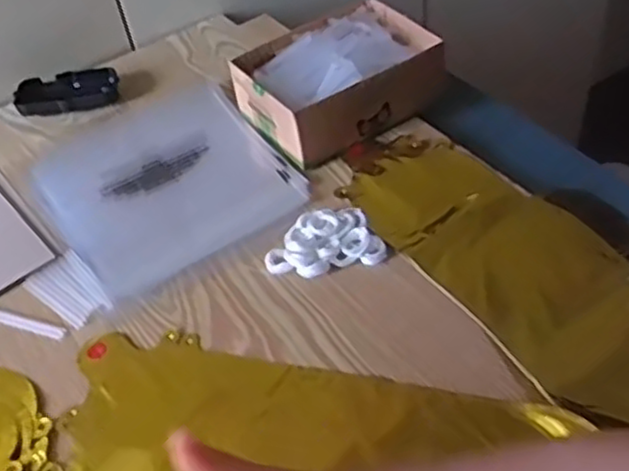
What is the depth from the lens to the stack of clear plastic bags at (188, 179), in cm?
71.8
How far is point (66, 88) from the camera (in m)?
0.79
